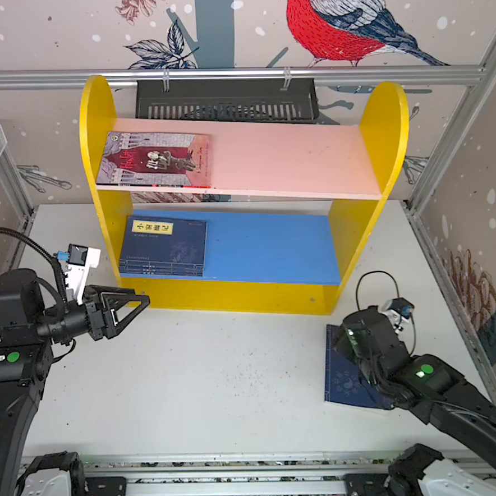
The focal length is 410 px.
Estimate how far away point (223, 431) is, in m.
0.847
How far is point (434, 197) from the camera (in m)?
1.180
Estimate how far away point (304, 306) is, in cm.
99.1
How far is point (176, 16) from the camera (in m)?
0.874
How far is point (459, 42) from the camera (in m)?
0.907
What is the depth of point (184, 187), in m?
0.695
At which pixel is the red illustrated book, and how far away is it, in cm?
(130, 158), 73.3 cm
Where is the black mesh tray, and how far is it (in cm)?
(188, 100), 96.8 cm
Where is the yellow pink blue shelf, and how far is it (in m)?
(288, 206), 1.214 m
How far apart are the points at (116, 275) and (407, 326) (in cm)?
58.3
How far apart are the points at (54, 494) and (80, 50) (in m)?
0.858
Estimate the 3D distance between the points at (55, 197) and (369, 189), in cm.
91.2
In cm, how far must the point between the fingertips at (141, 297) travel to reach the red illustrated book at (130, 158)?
24.8
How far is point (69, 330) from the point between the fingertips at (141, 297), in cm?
12.9
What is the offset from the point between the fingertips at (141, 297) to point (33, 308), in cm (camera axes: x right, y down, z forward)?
-13.6, 0.0, -11.4
